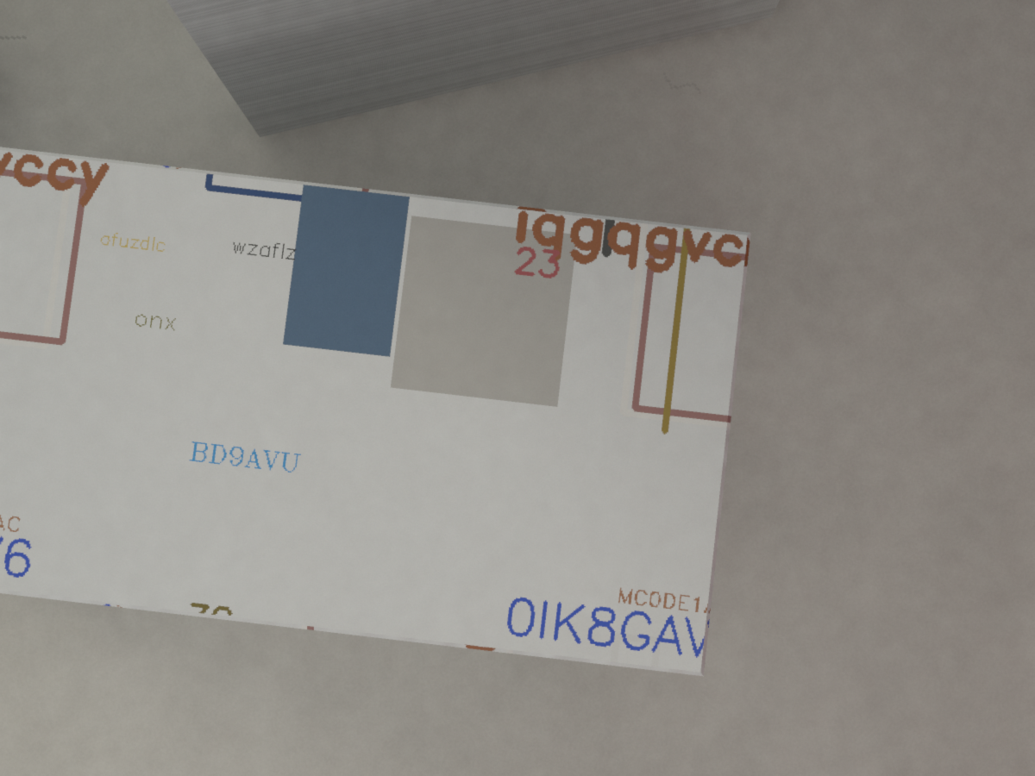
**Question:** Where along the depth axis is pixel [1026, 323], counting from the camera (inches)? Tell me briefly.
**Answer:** Maybe 18.1 in.

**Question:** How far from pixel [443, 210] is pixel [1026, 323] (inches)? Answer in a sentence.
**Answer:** I get 6.9 in.

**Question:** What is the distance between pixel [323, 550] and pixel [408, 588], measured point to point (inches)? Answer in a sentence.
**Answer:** That's roughly 0.8 in.

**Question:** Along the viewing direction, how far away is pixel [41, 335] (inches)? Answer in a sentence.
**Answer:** It's 14.5 in away.

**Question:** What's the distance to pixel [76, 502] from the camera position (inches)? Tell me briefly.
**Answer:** About 14.4 in.

